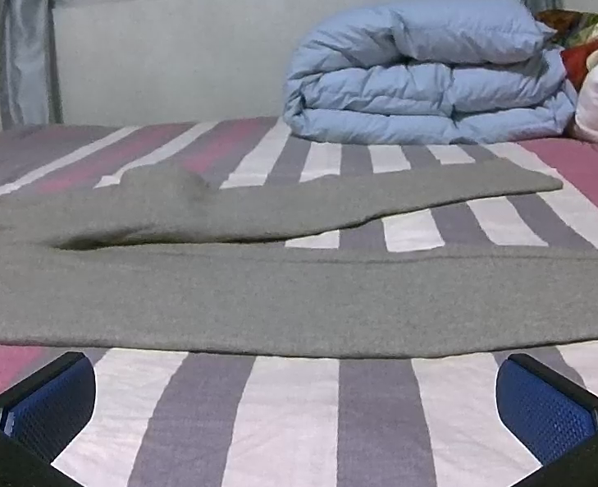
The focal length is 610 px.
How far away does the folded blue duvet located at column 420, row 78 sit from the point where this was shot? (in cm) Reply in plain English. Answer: Somewhere near 106.7 cm.
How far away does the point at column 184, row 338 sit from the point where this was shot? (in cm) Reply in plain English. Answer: Somewhere near 41.4 cm.
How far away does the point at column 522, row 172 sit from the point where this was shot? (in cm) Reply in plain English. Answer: Somewhere near 81.5 cm.
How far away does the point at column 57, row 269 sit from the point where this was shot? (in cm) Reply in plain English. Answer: Somewhere near 54.3 cm.
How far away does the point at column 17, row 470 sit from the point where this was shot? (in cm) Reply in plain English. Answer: Somewhere near 6.8 cm.
